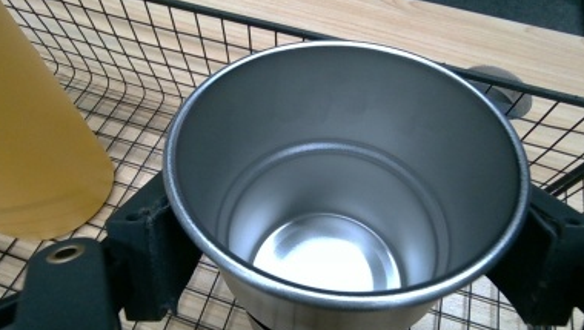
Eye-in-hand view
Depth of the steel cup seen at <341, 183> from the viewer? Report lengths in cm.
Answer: Around 12.2 centimetres.
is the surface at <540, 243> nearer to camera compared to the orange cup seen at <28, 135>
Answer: Yes
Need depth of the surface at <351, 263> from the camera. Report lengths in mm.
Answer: I'd say 119 millimetres.
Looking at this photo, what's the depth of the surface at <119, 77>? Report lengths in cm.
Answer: Somewhere near 22.7 centimetres.
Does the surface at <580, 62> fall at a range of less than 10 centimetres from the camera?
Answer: No
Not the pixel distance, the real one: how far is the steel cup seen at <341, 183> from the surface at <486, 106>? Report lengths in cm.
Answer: 5.6 centimetres or so.
